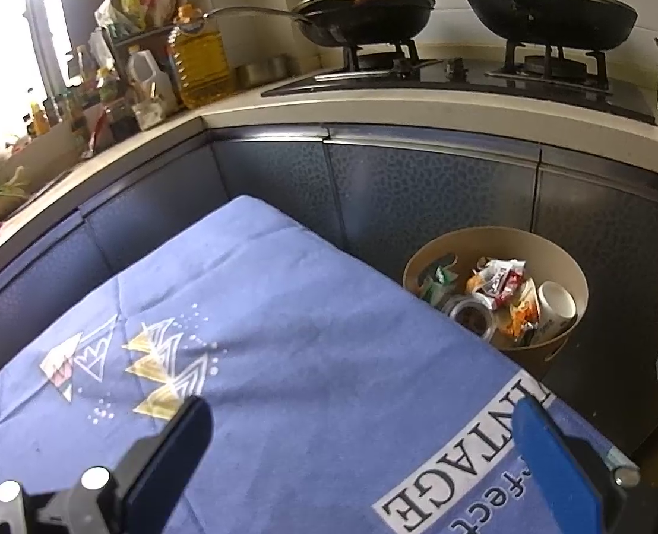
Estimate how far the white paper cup seen at (557, 305) lies from the blue-clothed bench seen at (296, 403) in the physical scene.
0.292 metres.
I want to know how far the round tan bin seen at (563, 343) is from the camera.
0.314 metres.
How much deeper does pixel (518, 19) sit in the image than the blue-clothed bench seen at (296, 403)?
0.154 metres.
What distance separates pixel (620, 311) from the camera?
0.415 metres.
Say which is nearer to the lens: the dark cabinet fronts seen at (415, 195) or the white paper cup seen at (557, 305).
The white paper cup.
Next, the distance between the round tan bin seen at (563, 343) and pixel (303, 474).
0.285 metres.
Find the depth of pixel (303, 474).
0.222 metres.
Depth to pixel (60, 419), please.
0.292 metres.
